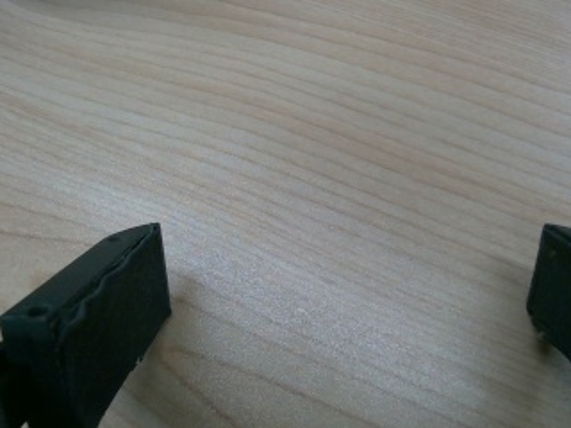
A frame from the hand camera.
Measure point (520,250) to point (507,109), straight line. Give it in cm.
4.9
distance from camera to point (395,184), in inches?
4.3
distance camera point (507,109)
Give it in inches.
4.7
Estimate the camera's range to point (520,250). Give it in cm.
9.8
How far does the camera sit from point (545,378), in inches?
3.3
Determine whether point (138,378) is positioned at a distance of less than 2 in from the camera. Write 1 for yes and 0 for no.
0
